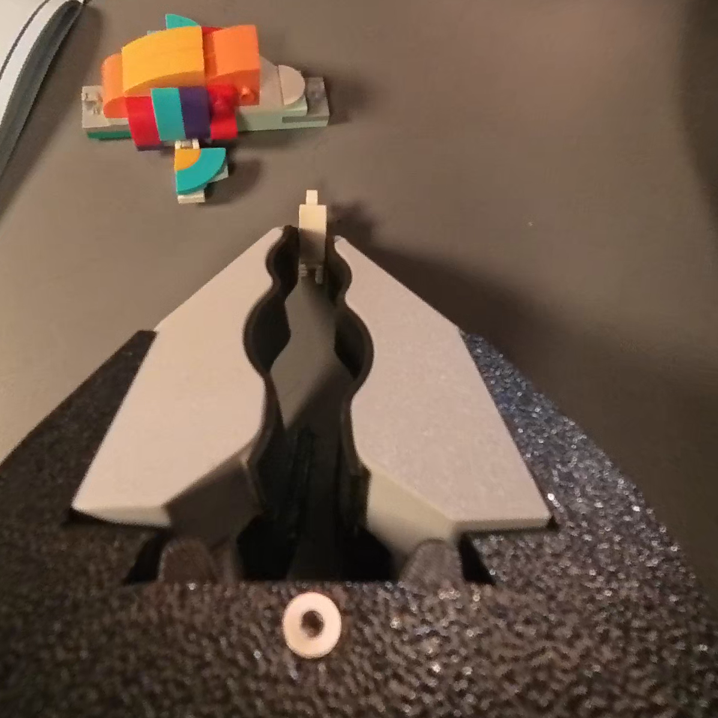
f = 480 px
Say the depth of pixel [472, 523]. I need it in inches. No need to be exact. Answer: 3 in
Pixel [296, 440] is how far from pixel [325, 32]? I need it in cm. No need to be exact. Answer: 15 cm
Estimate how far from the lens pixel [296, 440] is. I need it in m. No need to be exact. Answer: 0.14 m
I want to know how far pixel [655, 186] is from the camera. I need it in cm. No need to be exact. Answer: 18 cm
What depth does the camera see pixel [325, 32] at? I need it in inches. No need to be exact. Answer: 7 in
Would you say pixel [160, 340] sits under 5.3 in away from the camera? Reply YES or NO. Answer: YES
